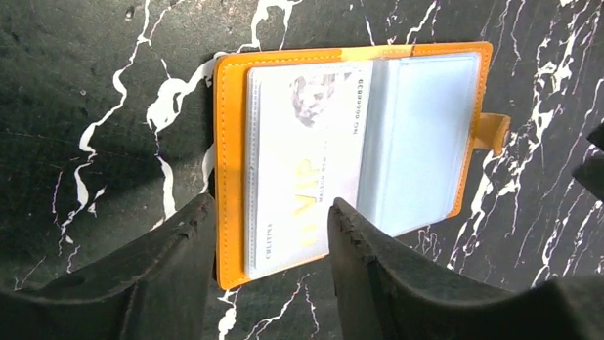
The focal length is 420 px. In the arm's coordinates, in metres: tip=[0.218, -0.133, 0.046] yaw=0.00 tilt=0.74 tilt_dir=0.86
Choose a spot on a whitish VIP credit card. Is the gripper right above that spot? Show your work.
Whitish VIP credit card: at (309, 99)
Going straight down, the gripper lands at: (237, 177)
Gap right in the image ≈ 0.031 m
Gap up in the image ≈ 0.030 m
Image right, in the arm's axes = (cos(yaw), sin(yaw)) = (cos(0.00), sin(0.00)) = (1.000, 0.000)
Image up, in the arm's axes = (-sin(yaw), cos(yaw)) = (0.000, 1.000)
Move = gap right × image right + gap up × image up = 0.031 × (1.000, 0.000) + 0.030 × (0.000, 1.000) = (0.031, 0.030) m
Goal = tip + move = (0.218, -0.133) + (0.031, 0.030) = (0.249, -0.103) m
Length of the move = √(0.031² + 0.030²) = 0.043 m
Lined up (within 0.02 m)? 0.043 ≥ 0.02, so no
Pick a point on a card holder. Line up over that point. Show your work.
Card holder: at (426, 124)
Going straight down, the gripper lands at: (237, 177)
Gap right in the image ≈ 0.102 m
Gap up in the image ≈ 0.009 m
Image right, in the arm's axes = (cos(yaw), sin(yaw)) = (cos(0.00), sin(0.00)) = (1.000, 0.000)
Image up, in the arm's axes = (-sin(yaw), cos(yaw)) = (0.000, 1.000)
Move = gap right × image right + gap up × image up = 0.102 × (1.000, 0.000) + 0.009 × (0.000, 1.000) = (0.102, 0.009) m
Goal = tip + move = (0.218, -0.133) + (0.102, 0.009) = (0.320, -0.124) m
Length of the move = √(0.102² + 0.009²) = 0.102 m
Lined up before the move (within 0.02 m)? 0.102 ≥ 0.02, so no
